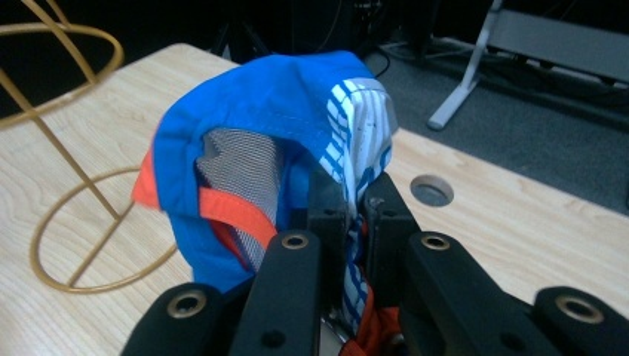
How far back from the spot at (x=561, y=55) is the spot at (x=438, y=70) along the optical axis? Report lengths in meters. Tell me briefly. Around 0.44 meters, I think.
How far back from the spot at (x=601, y=319) is the spot at (x=114, y=324) along the optical axis? Report lengths in meters. Tell me briefly. Around 0.22 meters, I think.
How far back from the spot at (x=564, y=184) is the spot at (x=425, y=15) along the optical axis? Report lengths in meters. Tell me briefly. Around 0.32 meters, I think.
Not the pixel distance, the real one: how far is the spot at (x=438, y=70) from the spot at (x=114, y=324)? Report lengths in meters. Answer in a sentence. I'd say 1.84 meters.
i need the depth for the spot at (x=598, y=122)
Report lengths in meters. Tell me briefly. Roughly 1.45 meters from the viewpoint.
